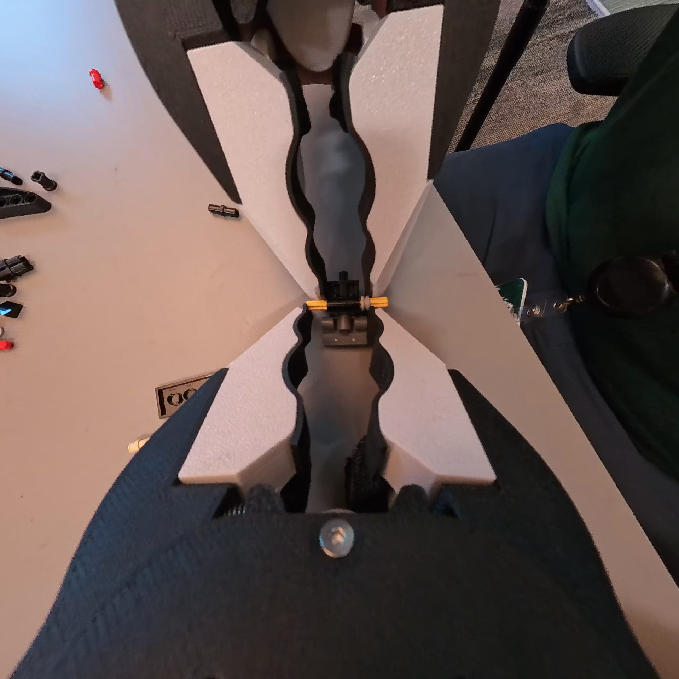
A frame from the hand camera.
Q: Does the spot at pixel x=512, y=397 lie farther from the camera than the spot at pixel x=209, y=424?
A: yes
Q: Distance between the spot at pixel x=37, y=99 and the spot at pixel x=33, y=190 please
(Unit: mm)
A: 66 mm
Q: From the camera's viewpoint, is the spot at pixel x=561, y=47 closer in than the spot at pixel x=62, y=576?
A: no
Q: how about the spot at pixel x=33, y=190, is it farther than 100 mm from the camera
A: yes
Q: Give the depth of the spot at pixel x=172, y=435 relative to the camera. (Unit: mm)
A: 71 mm
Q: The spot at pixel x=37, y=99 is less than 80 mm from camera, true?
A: no
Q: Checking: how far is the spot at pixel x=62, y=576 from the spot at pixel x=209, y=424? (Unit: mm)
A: 137 mm
